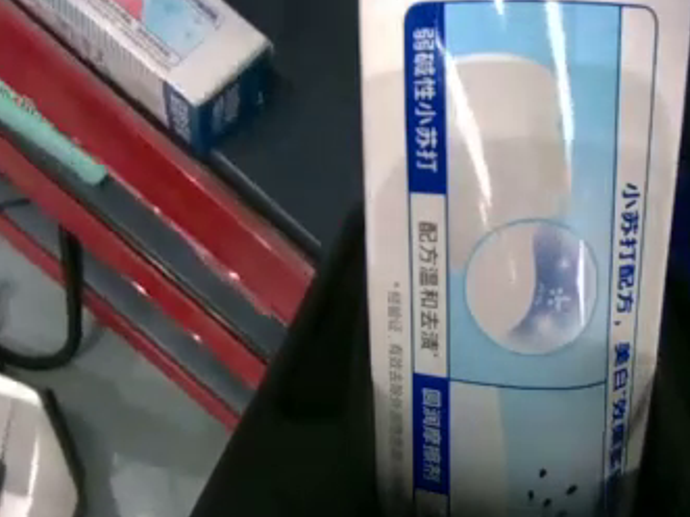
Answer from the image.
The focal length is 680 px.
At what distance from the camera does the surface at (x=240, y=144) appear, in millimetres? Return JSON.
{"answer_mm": 303}
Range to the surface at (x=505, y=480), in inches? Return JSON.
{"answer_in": 3.2}
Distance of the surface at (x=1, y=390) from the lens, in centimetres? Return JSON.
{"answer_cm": 91.7}
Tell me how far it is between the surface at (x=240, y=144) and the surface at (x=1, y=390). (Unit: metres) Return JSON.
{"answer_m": 0.754}
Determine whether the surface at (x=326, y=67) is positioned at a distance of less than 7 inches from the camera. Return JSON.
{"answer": false}
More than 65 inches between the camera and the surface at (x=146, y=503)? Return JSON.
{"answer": false}
